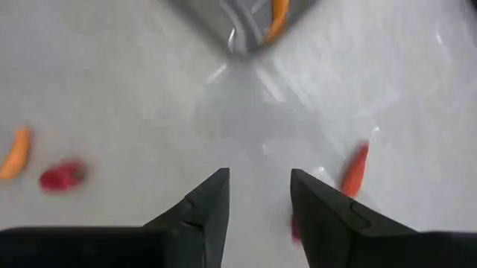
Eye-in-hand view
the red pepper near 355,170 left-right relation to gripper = right
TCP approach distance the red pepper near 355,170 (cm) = 10.8
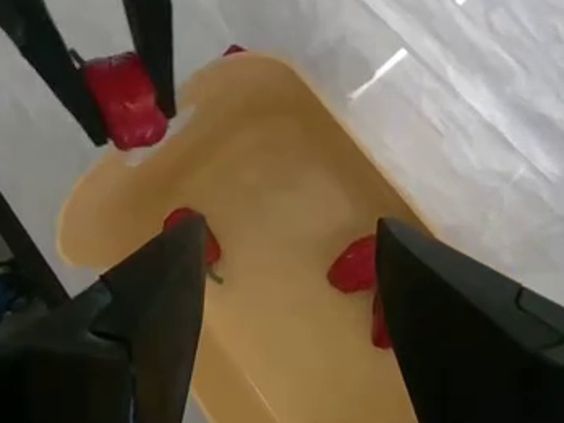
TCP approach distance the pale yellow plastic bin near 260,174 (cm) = 19.2
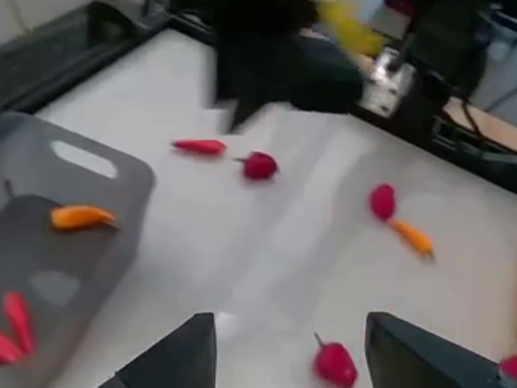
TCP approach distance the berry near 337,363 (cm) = 22.9
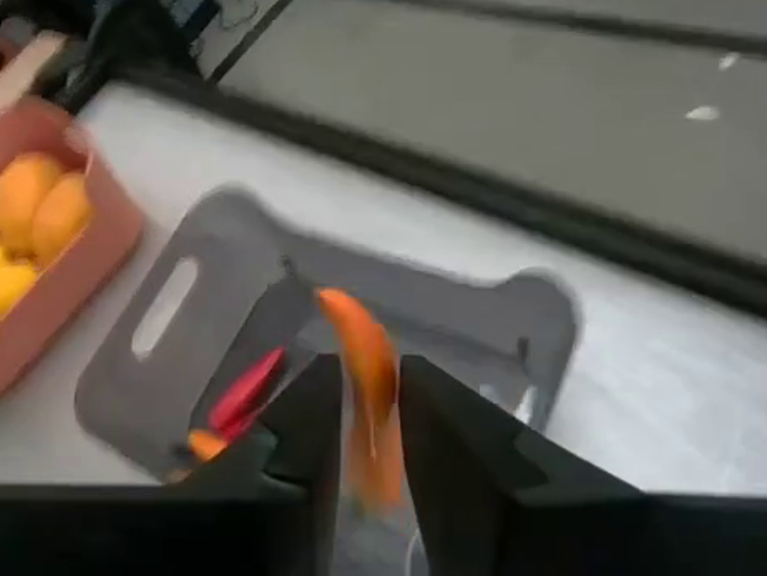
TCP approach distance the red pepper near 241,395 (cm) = 16.2
